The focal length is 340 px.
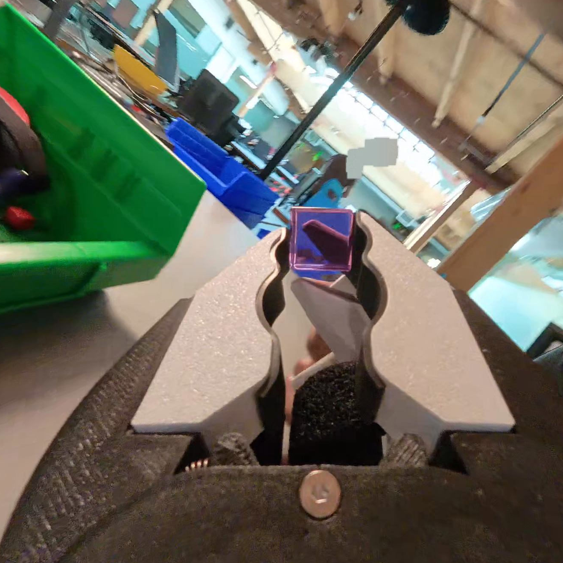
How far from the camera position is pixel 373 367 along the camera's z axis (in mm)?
73

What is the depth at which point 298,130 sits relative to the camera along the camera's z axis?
1.538 m

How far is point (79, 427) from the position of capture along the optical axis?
70 mm

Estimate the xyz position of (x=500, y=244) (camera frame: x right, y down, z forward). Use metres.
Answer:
(1.034, -0.174, 1.493)

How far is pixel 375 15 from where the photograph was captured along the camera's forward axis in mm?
4387

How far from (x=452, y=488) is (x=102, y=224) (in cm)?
26.2

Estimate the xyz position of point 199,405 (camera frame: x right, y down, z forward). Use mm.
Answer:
(-15, 24, 71)

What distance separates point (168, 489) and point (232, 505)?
0.010 metres

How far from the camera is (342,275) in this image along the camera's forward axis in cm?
15.2

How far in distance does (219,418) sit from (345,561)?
32 mm

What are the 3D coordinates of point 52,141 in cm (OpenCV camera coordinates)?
(-15.9, -10.1, 25.9)

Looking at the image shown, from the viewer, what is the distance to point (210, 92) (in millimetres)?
1974

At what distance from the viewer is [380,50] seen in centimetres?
463.1

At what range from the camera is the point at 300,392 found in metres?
0.163

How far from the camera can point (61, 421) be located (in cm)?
17.0
